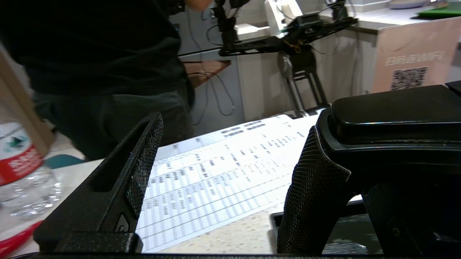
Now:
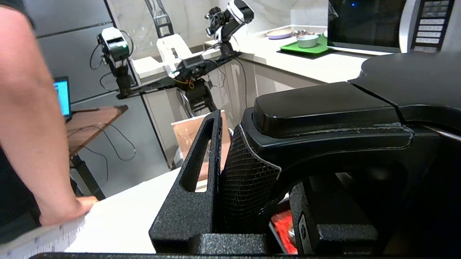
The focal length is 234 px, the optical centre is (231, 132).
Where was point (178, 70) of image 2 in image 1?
[287, 30]
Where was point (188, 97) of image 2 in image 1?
[292, 62]
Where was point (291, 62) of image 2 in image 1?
hidden
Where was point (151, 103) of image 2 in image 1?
[242, 69]
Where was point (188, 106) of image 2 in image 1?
[290, 73]
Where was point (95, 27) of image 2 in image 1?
out of view
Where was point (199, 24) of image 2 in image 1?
out of view
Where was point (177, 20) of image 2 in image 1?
out of view
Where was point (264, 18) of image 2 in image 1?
out of view
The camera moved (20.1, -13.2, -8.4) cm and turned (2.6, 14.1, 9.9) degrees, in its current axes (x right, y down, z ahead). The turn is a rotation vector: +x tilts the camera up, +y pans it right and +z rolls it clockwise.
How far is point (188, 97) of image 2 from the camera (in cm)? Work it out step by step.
Match in image 1: (292, 62)
Lens distortion: small
Without the rotation = (292, 62) rotated by (-2.6, -14.1, -9.9) degrees = (222, 71)
Parallax in x = 222 − 188 = 34 px
Pixels from centre = 222 − 231 = -9 px
Depth = (focal length × move right − pixels from centre × move ahead) ÷ parallax = (234 × 20.1 − (-9) × (-8.4)) ÷ 34 = (4703.4 − 75.6) ÷ 34 = 4627.8 ÷ 34 = 136.1 cm
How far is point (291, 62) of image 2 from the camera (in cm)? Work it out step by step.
Match in image 1: hidden, so can't triangulate
Depth by eye ≈ 127.8 cm
